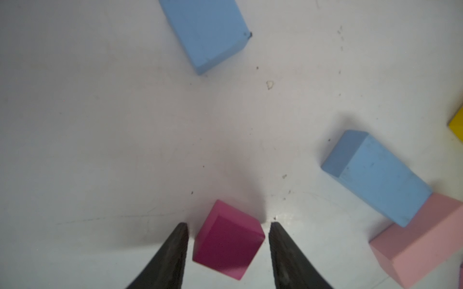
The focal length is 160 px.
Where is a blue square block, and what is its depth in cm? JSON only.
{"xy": [360, 164], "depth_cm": 8.7}
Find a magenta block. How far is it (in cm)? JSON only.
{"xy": [230, 237], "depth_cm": 8.3}
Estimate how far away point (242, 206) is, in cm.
10.0
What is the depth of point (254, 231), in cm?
8.5
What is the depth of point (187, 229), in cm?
9.6
